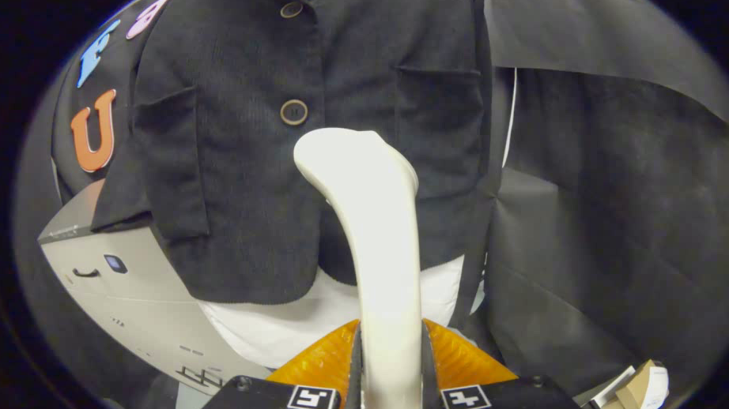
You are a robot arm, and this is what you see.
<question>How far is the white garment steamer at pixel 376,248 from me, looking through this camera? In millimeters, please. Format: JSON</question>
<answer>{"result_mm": 130}</answer>
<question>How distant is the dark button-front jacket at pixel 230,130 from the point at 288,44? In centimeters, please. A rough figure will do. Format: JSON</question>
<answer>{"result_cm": 9}</answer>
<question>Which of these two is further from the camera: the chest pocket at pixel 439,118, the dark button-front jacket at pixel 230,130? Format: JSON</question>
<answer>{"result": "chest pocket"}</answer>
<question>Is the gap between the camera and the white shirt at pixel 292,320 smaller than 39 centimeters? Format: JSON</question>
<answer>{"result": true}</answer>
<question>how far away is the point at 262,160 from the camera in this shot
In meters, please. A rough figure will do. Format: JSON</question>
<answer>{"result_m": 0.19}</answer>
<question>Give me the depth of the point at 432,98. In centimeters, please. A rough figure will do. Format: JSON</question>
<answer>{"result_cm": 20}</answer>
